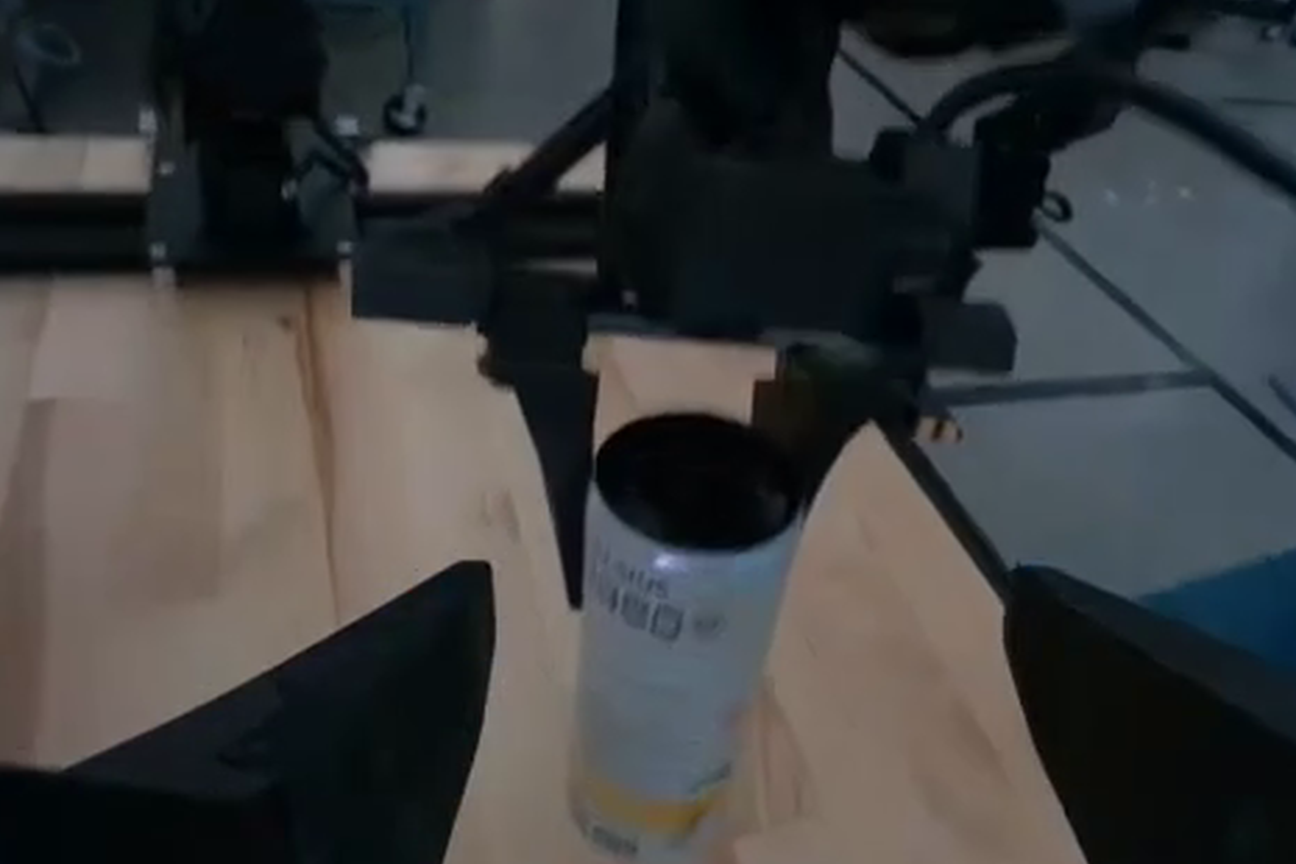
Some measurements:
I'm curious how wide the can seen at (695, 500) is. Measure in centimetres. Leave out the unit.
5.2
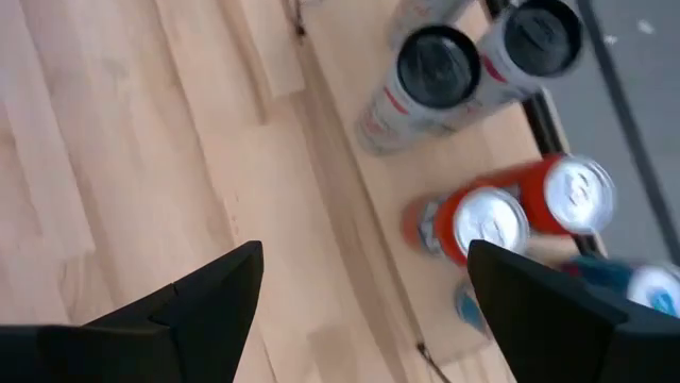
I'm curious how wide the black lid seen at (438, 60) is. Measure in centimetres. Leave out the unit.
5.2
